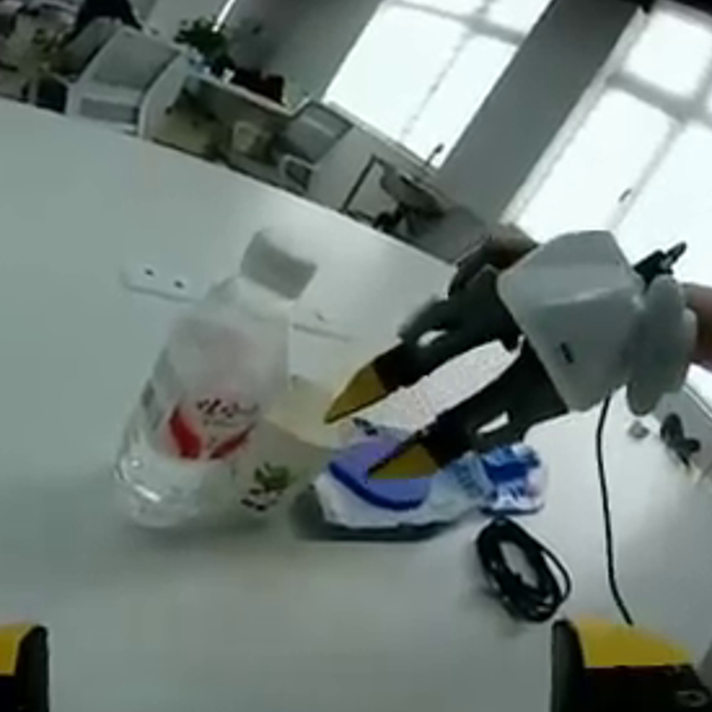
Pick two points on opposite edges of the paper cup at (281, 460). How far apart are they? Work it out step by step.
Physical span ~ 9.3 cm
Edges: (242, 511), (333, 395)
Span in the image = sqrt((333 - 242)**2 + (511 - 395)**2) = 147 px
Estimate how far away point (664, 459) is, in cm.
121.8
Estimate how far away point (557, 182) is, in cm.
261.4
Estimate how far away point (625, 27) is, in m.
2.167
